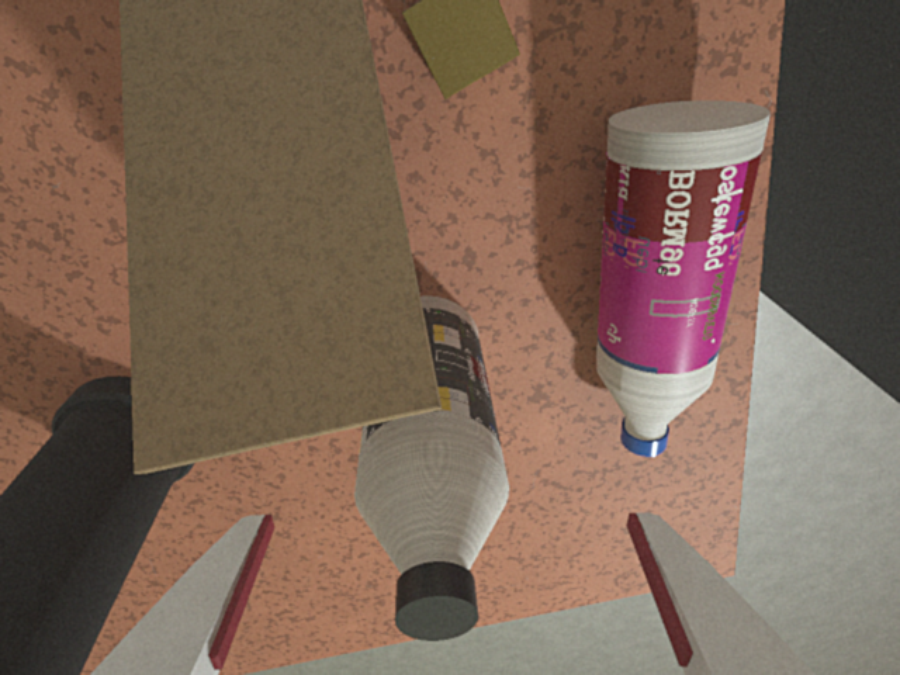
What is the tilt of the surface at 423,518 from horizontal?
approximately 59 degrees

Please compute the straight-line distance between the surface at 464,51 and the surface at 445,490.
approximately 17.9cm

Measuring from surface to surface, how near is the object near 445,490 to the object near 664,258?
approximately 6.9cm

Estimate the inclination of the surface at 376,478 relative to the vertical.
approximately 31 degrees

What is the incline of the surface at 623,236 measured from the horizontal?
approximately 64 degrees

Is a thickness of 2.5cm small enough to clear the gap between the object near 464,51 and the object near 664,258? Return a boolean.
true

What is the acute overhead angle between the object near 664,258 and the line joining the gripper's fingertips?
approximately 84 degrees

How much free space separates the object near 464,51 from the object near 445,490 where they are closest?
approximately 11.6cm

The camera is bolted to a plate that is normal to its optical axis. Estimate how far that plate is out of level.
approximately 33 degrees

